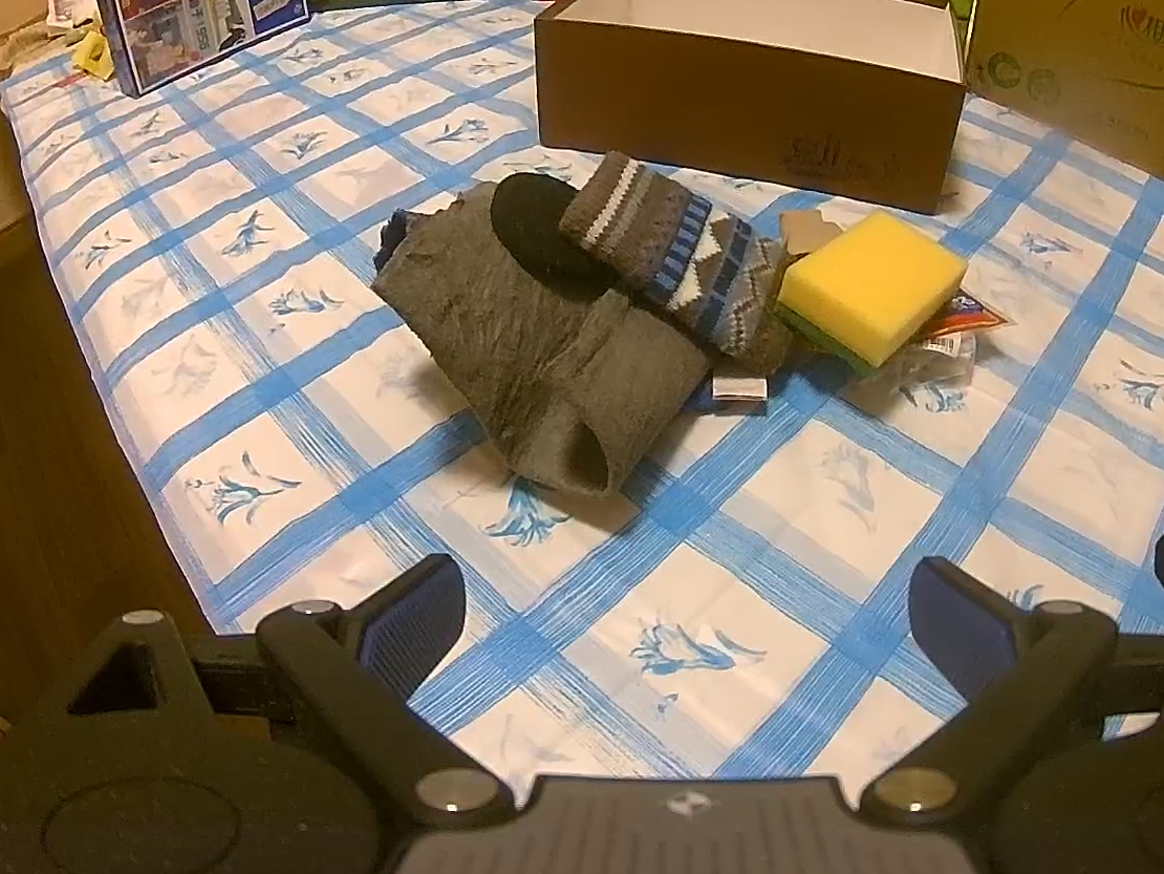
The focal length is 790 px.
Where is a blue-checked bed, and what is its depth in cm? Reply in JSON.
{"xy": [712, 549], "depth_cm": 37.8}
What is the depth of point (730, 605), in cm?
35.6
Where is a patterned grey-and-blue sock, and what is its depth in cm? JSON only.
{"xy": [681, 260], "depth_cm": 42.3}
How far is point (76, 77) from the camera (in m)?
0.836
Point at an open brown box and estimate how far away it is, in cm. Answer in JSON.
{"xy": [749, 92], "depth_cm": 57.4}
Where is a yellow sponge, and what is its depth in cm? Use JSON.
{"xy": [875, 281], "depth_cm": 43.3}
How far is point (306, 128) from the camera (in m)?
0.682
